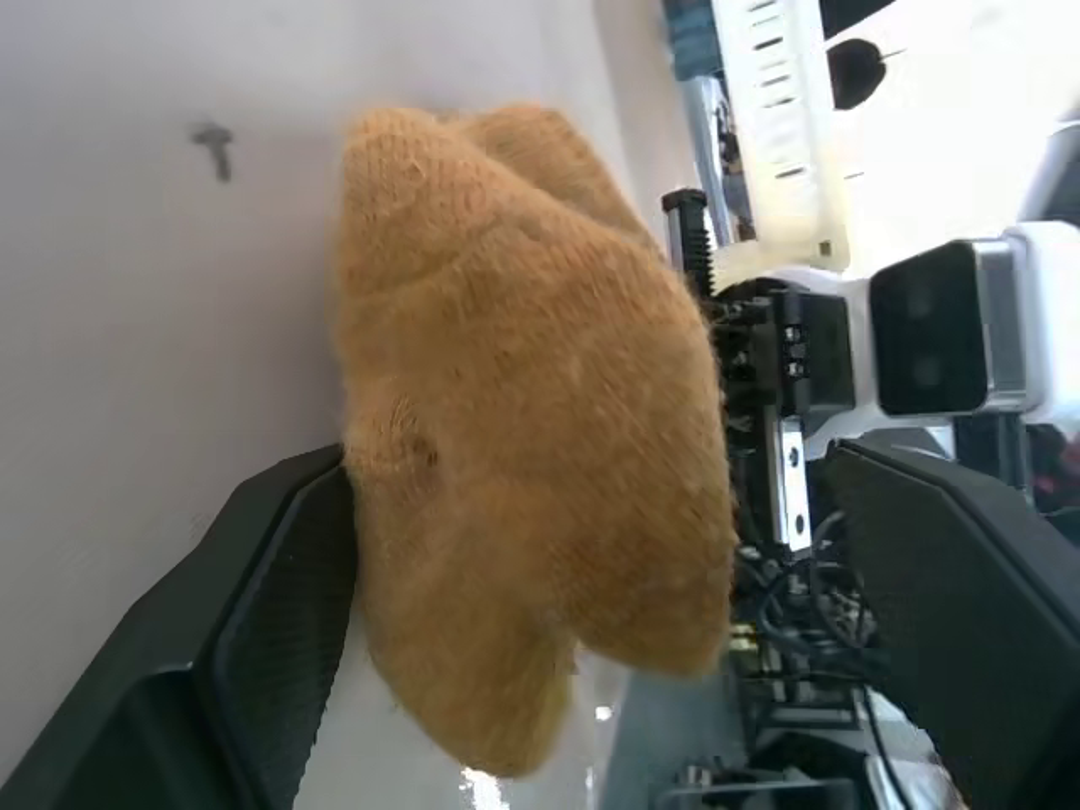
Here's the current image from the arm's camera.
The estimate for the length of the sock is 8.9 cm.
The breadth of the sock is about 4.7 cm.
Judging by eye, the sock is 7.4 cm from the camera.
